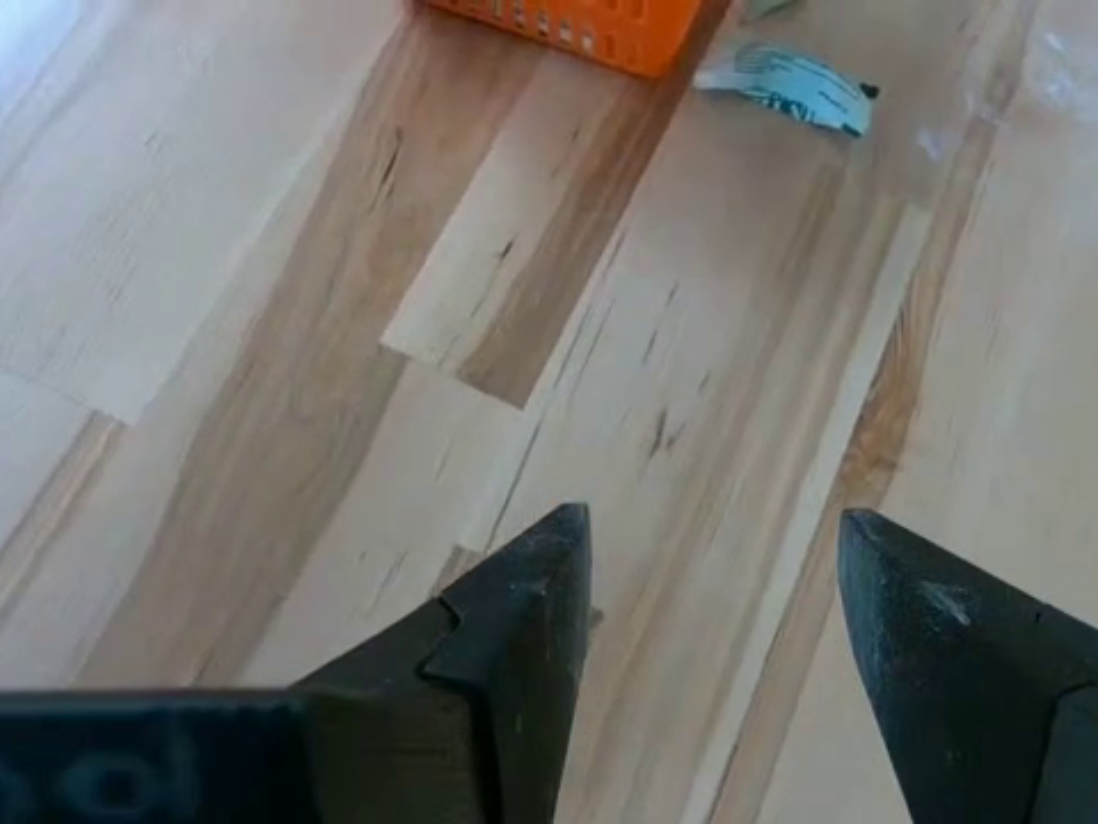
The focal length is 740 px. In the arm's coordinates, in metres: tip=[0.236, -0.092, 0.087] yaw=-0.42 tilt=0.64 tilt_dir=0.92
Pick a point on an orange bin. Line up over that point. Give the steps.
Orange bin: pixel (623, 33)
Spot straight below the gripper: (641, 585)
Offset right in the picture ≈ -0.008 m
Offset up in the picture ≈ 0.155 m
Picture right, in the arm's axes = (cos(yaw), sin(yaw)) = (cos(-0.42), sin(-0.42)) = (0.913, -0.408)
Picture up, in the arm's axes = (-sin(yaw), cos(yaw)) = (0.408, 0.913)
Move = offset right × picture right + offset up × picture up = -0.008 × (0.913, -0.408) + 0.155 × (0.408, 0.913) = (0.056, 0.145) m
New position = tip + move = (0.236, -0.092) + (0.056, 0.145) = (0.292, 0.053) m
Length of the move = √(0.056² + 0.145²) = 0.155 m
Already lined up (within 0.02 m)? 0.155 ≥ 0.02, so no
